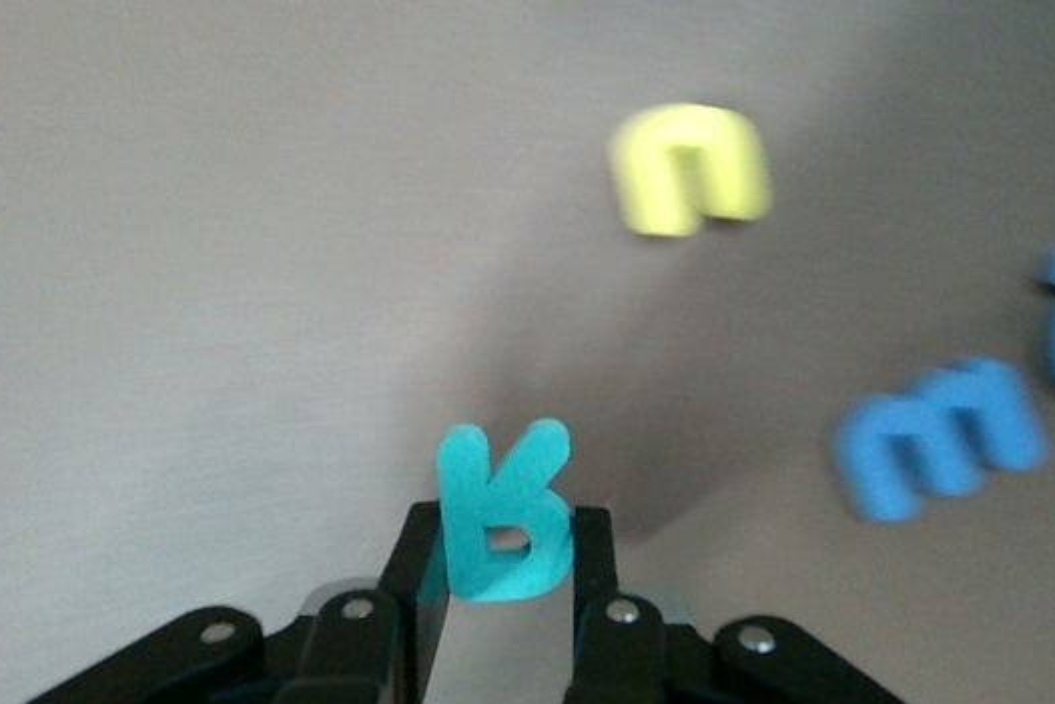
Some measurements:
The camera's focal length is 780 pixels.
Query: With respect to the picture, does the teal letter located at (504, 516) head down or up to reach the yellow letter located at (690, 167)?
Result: Up.
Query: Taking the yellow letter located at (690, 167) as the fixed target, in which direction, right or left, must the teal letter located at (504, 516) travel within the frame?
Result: Right.
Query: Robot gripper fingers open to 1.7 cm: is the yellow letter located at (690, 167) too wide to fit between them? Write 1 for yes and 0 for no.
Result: 1
